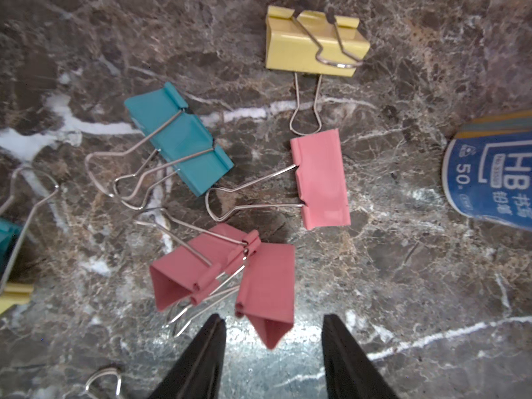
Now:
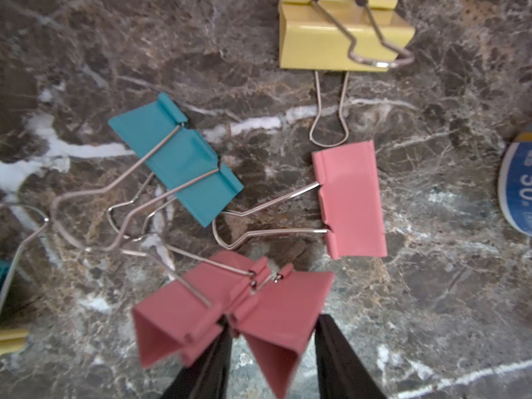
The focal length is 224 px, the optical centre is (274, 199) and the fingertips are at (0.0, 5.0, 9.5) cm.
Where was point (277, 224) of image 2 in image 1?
[261, 200]
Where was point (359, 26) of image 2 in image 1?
[328, 39]
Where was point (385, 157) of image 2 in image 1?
[351, 147]
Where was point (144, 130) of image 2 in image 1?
[151, 112]
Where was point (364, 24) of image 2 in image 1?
[332, 37]
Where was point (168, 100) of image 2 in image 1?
[173, 88]
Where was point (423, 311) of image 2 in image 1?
[384, 280]
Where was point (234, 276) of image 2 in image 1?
[229, 244]
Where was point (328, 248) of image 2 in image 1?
[304, 220]
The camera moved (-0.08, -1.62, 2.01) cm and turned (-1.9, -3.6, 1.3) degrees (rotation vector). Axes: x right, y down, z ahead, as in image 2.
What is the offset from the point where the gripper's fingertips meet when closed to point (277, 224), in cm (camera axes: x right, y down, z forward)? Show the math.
Same point in image 1: (261, 200)
Lens distortion: small
Without the rotation = (261, 200) rotated by (1.9, 3.6, -1.3) degrees = (275, 193)
Shift in y = 193 - 224 = -31 px
Pixels from centre = 193 - 199 = -6 px
Depth = (focal length · move down - pixels from centre · move ahead) / shift = (224 · (-1.62) - (-6) · 2.01) / (-31) = (-362.88 - (-12.06)) / (-31) = -350.82 / (-31) = 11.3 cm
Right of the camera = (x - centre x) · depth / focal length = (277 - 274) · 11.3 / 224 = 0.2 cm
Down from the camera = (y - centre y) · depth / focal length = (224 - 199) · 11.3 / 224 = 1.3 cm
From the fingertips = (right, down, depth) - fingertips = (0.2, 1.3, 11.3) - (0.0, 5.0, 9.5) = (0.2, -3.7, 1.8) cm
Would the fingertips close on that exact spot? no
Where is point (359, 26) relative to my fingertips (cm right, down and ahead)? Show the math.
Same point in image 1: (328, 39)
Lens distortion: small
Without the rotation = (328, 39) rotated by (1.9, 3.6, -1.3) degrees = (341, 23)
Shift in x = 341 - 359 = -18 px
Pixels from centre = 341 - 274 = 67 px
Depth = (focal length · move right - pixels from centre · move ahead) / shift = (224 · (-0.08) - 67 · 2.01) / (-18) = (-17.92 - 134.67) / (-18) = -152.59 / (-18) = 8.5 cm
Right of the camera ≈ 3.3 cm
Down from the camera ≈ -6.1 cm
From the fingertips = (right, down, depth) - fingertips = (3.3, -6.1, 8.5) - (0.0, 5.0, 9.5) = (3.3, -11.1, -1.0) cm
Would the fingertips close on that exact spot? no
